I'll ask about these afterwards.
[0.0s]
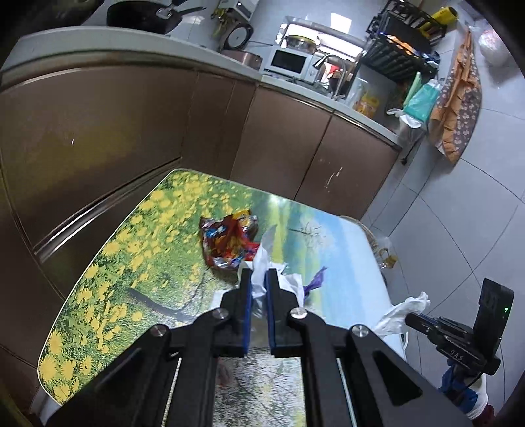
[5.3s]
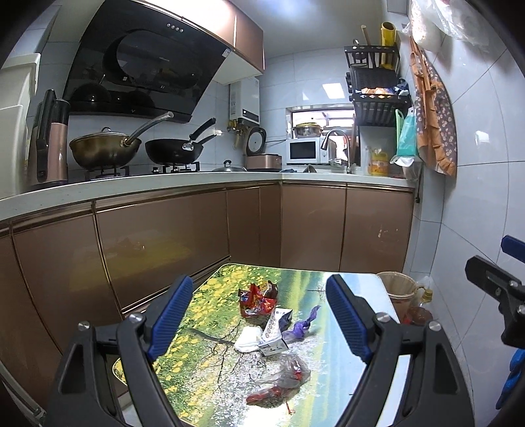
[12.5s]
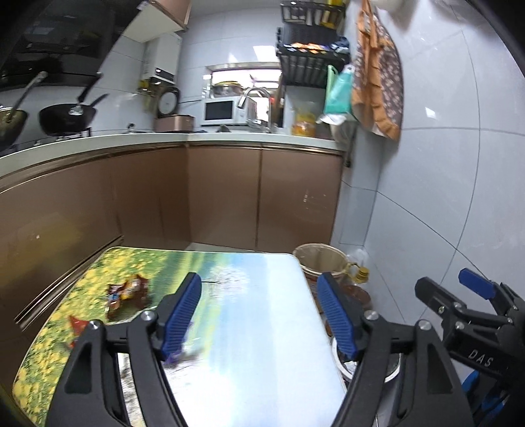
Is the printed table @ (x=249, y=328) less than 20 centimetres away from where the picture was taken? No.
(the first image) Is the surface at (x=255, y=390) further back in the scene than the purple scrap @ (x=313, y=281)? No.
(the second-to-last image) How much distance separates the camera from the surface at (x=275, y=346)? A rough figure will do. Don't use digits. Thirty-three centimetres.
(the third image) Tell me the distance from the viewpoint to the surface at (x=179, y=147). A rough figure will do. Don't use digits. One hundred one centimetres.
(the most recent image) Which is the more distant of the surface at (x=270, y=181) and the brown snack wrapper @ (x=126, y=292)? The surface at (x=270, y=181).
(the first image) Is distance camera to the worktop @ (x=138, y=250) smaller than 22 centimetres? No.
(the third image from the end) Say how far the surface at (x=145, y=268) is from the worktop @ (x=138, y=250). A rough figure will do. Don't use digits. Four centimetres.
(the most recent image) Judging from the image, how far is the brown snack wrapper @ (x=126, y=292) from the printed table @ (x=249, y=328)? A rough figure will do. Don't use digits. Twenty-four centimetres.
